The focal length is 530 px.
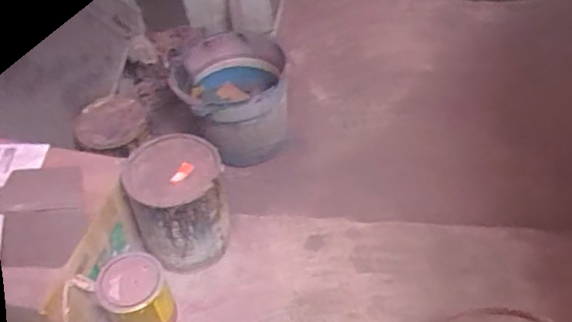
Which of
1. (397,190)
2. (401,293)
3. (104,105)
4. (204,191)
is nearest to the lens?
(204,191)

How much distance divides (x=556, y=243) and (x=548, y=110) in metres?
0.464

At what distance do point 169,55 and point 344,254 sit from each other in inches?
23.83

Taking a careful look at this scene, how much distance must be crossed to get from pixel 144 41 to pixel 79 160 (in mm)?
469

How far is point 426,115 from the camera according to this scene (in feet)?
4.414

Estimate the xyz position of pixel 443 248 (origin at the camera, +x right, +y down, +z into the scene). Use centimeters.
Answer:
(29.3, 16.3, 99.0)

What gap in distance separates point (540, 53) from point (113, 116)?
1.058 meters

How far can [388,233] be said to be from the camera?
1.017 meters

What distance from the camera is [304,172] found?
1.197 metres

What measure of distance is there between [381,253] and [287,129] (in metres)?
0.343

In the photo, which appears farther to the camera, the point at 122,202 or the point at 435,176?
the point at 435,176

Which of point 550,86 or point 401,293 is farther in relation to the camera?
point 550,86

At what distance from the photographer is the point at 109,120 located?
1.020 meters

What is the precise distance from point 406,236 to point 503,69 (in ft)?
2.087

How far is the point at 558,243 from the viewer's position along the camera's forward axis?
0.973 meters

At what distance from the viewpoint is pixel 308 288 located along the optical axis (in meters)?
0.929

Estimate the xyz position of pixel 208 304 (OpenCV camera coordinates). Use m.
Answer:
(-0.132, 0.244, 0.904)

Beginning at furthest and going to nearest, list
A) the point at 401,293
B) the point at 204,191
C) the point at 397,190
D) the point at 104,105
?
the point at 397,190, the point at 104,105, the point at 401,293, the point at 204,191

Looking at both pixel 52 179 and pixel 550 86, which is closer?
pixel 52 179

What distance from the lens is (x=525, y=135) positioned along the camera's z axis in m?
1.327

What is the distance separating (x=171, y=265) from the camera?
91.4 cm

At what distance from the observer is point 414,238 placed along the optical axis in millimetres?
1006

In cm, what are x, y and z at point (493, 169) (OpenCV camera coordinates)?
(50.7, 2.0, 129.8)
